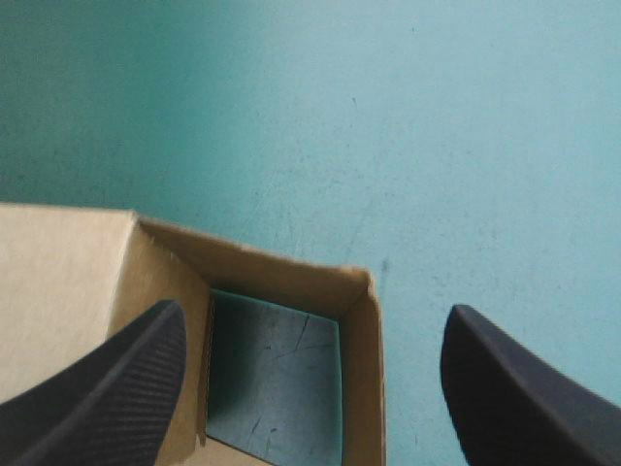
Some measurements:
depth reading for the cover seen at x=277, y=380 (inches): 14.1
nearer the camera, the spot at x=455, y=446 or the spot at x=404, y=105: spot at x=455, y=446
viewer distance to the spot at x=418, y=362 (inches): 14.1
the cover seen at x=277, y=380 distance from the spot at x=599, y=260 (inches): 10.5
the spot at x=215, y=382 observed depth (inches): 14.1
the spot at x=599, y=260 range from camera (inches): 14.9
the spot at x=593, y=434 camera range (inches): 2.7
